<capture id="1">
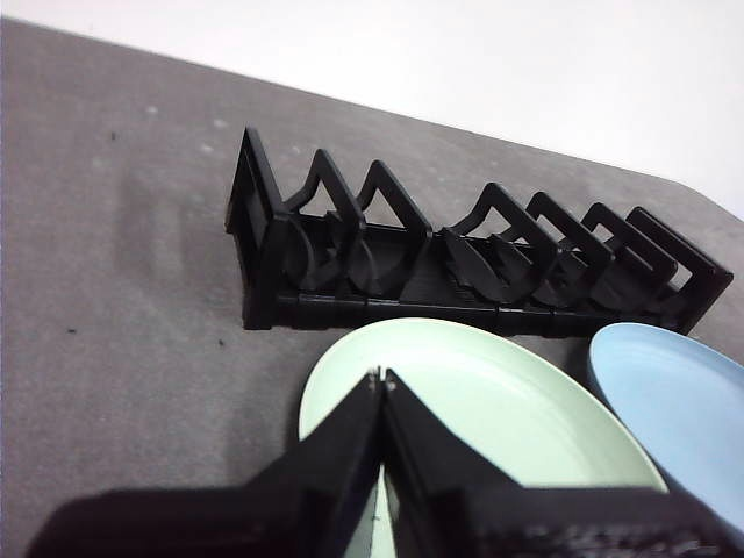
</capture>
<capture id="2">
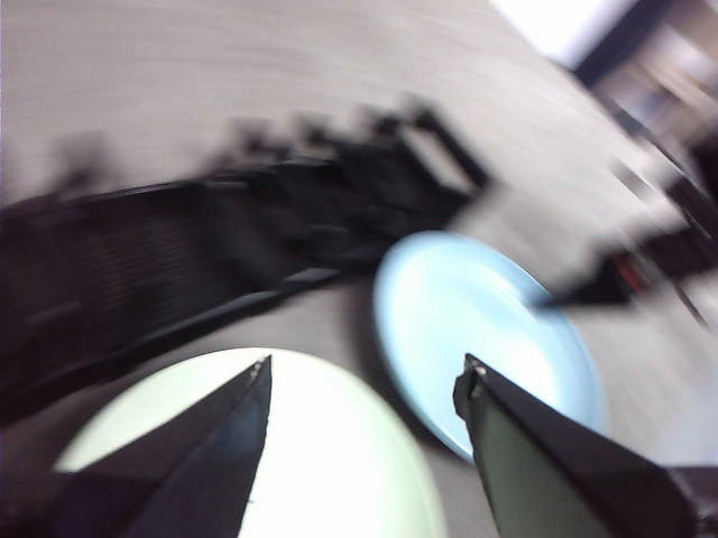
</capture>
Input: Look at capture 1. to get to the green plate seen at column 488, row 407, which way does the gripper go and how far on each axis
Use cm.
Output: right by 6.6 cm, then down by 11.5 cm, then forward by 16.1 cm
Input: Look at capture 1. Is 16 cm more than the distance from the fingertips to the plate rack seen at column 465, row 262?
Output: no
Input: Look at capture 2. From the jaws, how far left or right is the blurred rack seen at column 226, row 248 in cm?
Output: left by 9.8 cm
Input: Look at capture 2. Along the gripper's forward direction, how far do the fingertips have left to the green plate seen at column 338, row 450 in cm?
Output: 14.2 cm
